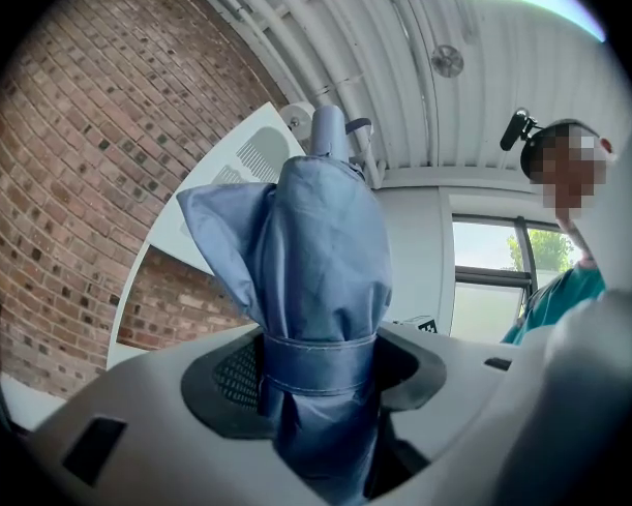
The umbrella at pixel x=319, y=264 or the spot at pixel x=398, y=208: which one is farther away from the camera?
The more distant is the spot at pixel x=398, y=208.
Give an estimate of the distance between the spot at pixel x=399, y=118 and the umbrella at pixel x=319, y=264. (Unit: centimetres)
About 174 cm apart.
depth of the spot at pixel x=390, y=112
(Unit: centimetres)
Around 103 cm.
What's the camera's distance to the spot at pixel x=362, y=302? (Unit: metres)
It's 0.06 m away.
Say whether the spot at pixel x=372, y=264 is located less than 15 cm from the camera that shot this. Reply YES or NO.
YES.
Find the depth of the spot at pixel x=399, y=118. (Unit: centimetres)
Roughly 105 cm from the viewpoint.
